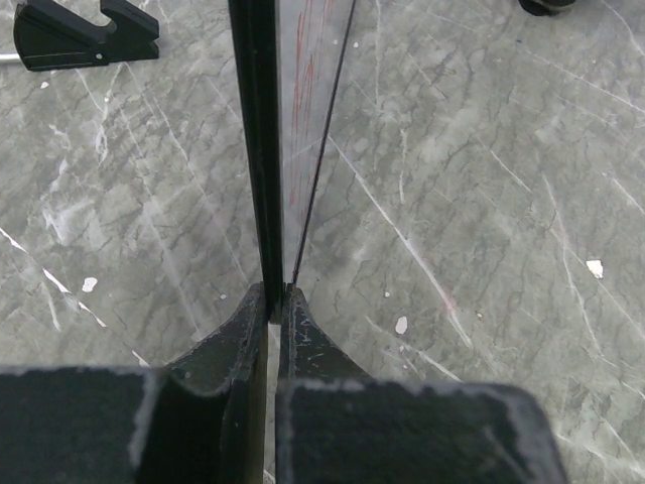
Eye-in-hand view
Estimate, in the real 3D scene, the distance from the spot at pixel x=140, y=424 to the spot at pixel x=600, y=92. 0.321 m.
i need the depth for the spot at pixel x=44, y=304 0.184 m.
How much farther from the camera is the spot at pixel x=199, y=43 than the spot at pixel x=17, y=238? 0.059 m.
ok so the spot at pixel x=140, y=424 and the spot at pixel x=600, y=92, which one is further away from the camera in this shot The spot at pixel x=600, y=92.
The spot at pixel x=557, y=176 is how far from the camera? 0.244 m.
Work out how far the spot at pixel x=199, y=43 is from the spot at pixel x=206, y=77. 0.026 m.
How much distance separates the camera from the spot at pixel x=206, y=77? 0.244 m.
